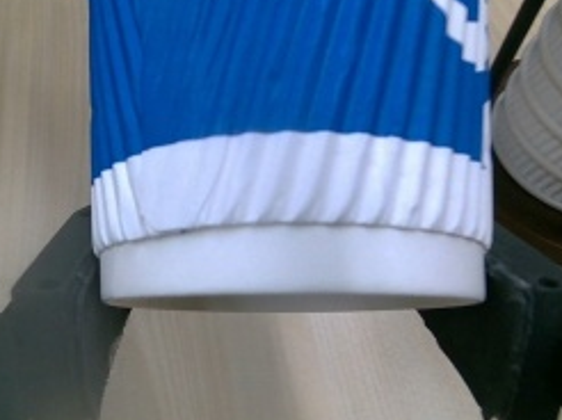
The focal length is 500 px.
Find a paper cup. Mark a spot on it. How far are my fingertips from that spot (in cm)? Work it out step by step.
Where the fingertips would meet: pixel (266, 230), depth ≈ 11.2 cm
Paper cup: pixel (291, 197), depth ≈ 5.8 cm
Ahead = object depth - fingertip depth = 5.8 - 11.2 = -5.4 cm
Right of the fingertips ≈ -0.1 cm
Down from the fingertips ≈ -0.7 cm
Distance = √(ahead² + right² + down²) = √((-5.4)² + (-0.1)² + (-0.7)²) = 5.4 cm
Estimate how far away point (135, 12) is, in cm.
6.5
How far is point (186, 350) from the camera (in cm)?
18.4
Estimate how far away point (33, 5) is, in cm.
29.7
